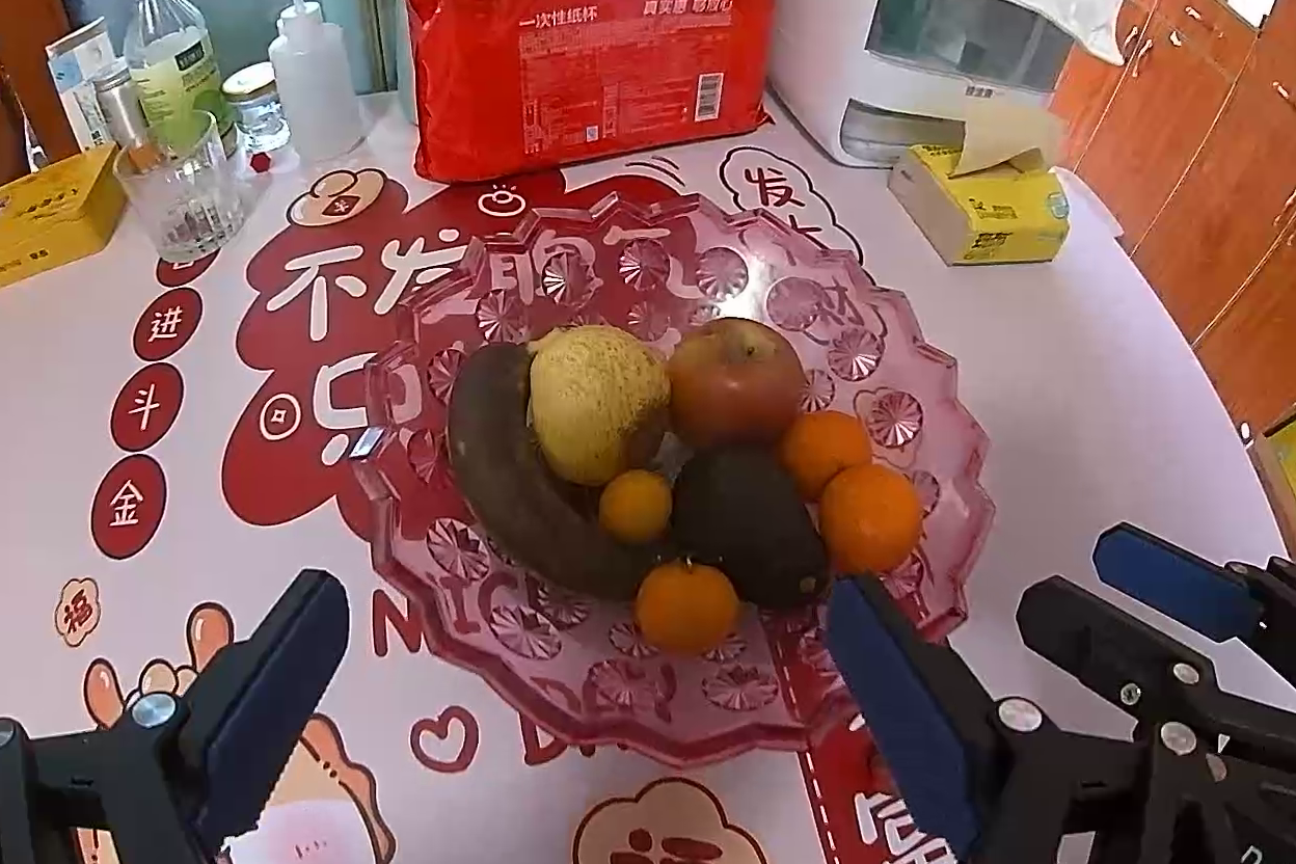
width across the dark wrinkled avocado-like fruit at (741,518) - 0.051 meters.
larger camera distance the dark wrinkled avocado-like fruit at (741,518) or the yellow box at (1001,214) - The yellow box.
